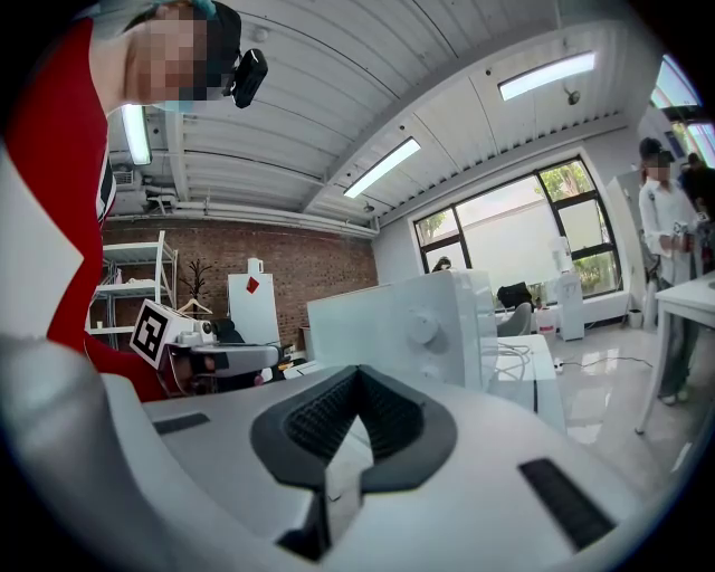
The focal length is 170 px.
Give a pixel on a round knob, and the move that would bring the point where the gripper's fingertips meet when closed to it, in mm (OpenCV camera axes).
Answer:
(422,327), offset (90, 4, 100)

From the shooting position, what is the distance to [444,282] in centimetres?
19.3

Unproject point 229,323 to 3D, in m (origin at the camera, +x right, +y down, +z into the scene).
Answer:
(-1.259, 0.392, 1.402)

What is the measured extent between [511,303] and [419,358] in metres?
2.752

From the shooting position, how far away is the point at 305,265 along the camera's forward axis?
9.606ft

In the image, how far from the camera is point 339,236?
3502 millimetres

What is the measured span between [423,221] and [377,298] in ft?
11.889

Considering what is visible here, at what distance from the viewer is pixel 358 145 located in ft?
5.354

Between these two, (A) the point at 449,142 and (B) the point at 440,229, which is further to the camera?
(B) the point at 440,229

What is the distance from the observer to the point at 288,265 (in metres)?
2.739

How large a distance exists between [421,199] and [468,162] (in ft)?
3.575

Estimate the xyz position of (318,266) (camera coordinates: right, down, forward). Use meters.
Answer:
(-0.732, -0.318, 3.096)

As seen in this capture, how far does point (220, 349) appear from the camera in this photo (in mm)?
149

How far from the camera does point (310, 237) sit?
3.069 m

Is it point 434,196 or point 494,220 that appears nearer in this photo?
point 494,220

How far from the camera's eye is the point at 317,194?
7.716ft

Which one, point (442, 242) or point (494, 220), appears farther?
point (442, 242)

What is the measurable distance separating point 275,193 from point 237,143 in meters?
1.040
